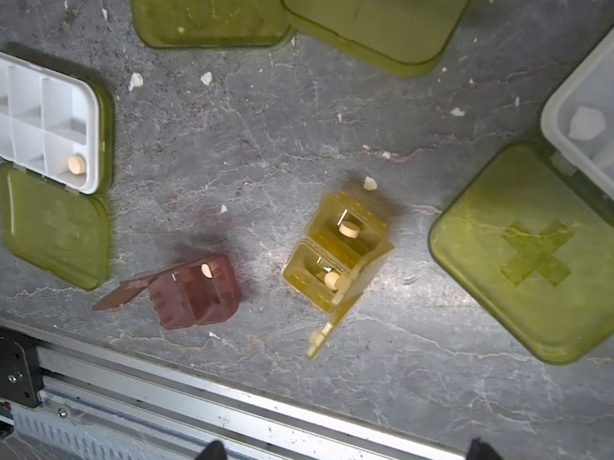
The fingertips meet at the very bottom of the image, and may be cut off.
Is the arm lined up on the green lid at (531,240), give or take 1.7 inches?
Nope.
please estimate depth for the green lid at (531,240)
~7.3 inches.
